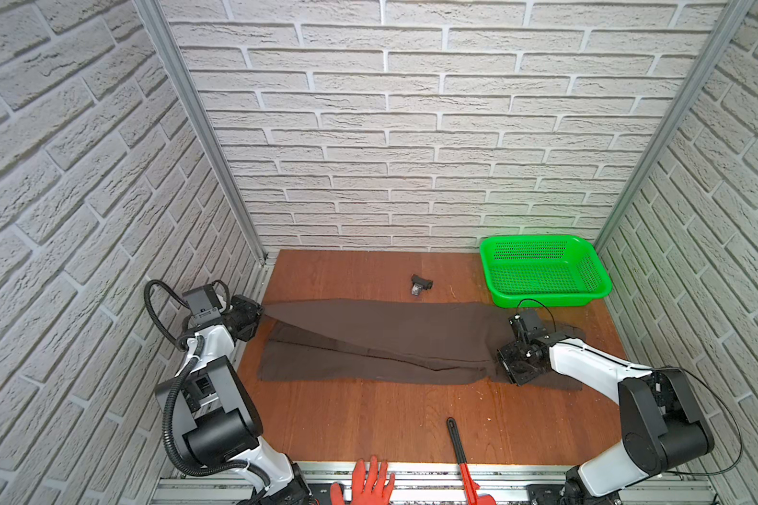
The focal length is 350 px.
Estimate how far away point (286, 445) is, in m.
0.830
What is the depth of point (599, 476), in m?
0.619
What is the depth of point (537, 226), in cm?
120.3
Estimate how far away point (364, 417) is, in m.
0.876
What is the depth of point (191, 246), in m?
0.879
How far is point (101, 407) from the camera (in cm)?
62.4
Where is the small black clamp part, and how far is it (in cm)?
(418, 284), 113.7 cm
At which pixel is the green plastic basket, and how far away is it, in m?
(559, 270), 1.219 m
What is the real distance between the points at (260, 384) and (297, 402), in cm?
11.5
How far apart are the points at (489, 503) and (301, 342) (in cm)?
61.2
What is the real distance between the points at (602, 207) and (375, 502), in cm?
108.7
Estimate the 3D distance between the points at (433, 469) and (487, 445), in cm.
14.1
